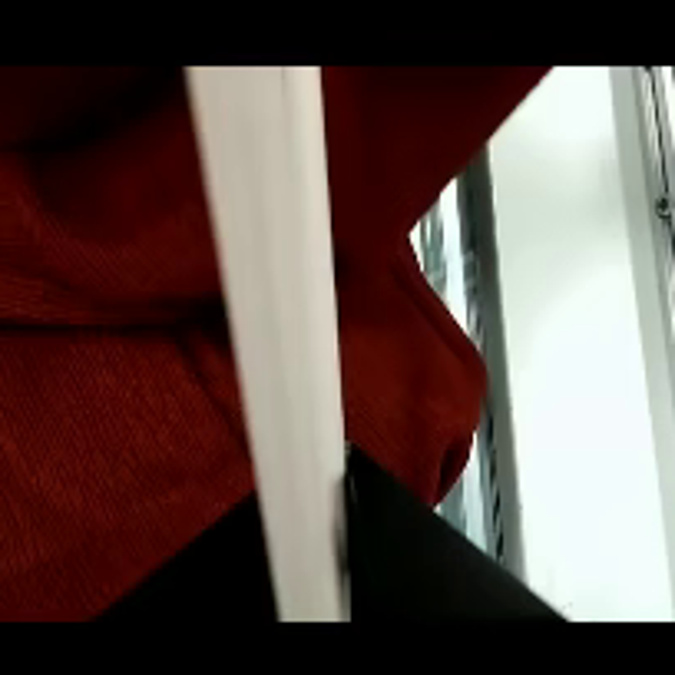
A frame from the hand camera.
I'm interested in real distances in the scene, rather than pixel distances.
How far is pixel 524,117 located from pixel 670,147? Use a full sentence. The direct distance between pixel 524,117 and pixel 670,147 works out to 0.065 m.
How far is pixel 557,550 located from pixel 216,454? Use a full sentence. A straight line from pixel 557,550 to pixel 216,454 would be 0.144 m long.
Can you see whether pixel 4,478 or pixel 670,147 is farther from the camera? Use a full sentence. Seen from the camera, of pixel 4,478 and pixel 670,147 the further one is pixel 670,147.
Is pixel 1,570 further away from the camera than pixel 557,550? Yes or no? No
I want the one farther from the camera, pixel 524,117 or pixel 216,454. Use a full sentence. Of pixel 524,117 and pixel 216,454, the one farther from the camera is pixel 524,117.
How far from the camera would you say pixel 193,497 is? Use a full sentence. The depth of pixel 193,497 is 0.219 m.
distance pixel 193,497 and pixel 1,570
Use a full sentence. The 3D distance between pixel 193,497 and pixel 1,570 comes to 0.053 m.
